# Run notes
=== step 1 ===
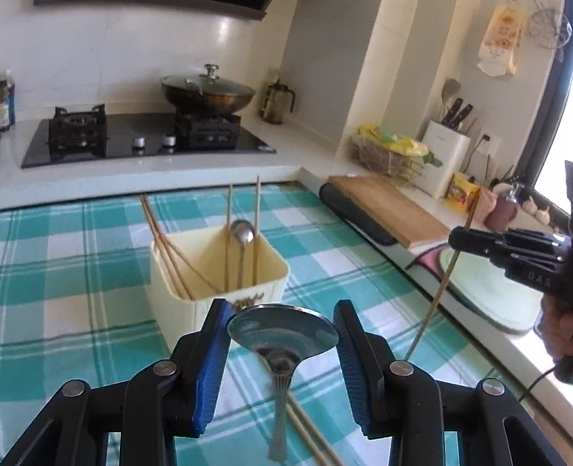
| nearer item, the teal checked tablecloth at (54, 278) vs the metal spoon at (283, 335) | the metal spoon |
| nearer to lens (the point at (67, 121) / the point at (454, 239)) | the point at (454, 239) |
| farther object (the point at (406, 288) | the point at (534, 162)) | the point at (534, 162) |
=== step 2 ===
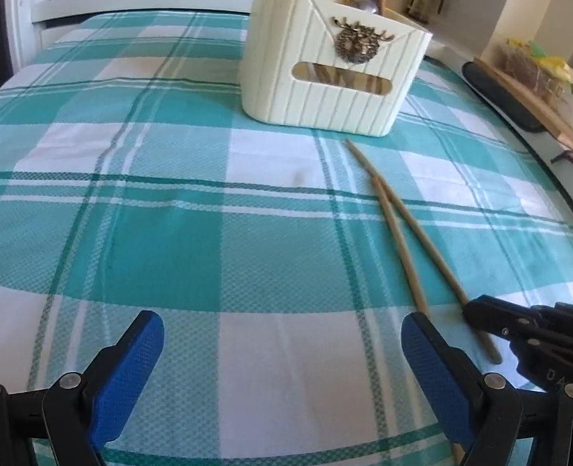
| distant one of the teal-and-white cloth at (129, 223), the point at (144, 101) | the point at (144, 101) |
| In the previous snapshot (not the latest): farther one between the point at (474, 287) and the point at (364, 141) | the point at (364, 141) |
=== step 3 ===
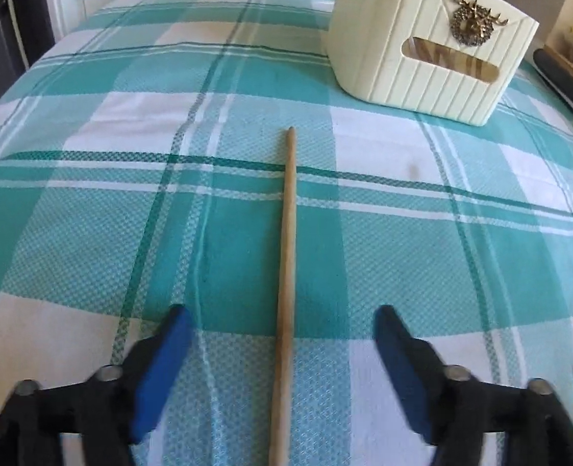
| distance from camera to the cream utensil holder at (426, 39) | 18 cm |
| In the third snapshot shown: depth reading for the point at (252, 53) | 26 cm |
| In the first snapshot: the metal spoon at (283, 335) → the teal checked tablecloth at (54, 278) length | 50 cm |
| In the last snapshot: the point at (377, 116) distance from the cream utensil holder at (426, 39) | 7 cm |
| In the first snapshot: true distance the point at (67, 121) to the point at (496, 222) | 141 cm |
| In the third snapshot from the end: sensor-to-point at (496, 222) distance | 91 cm |
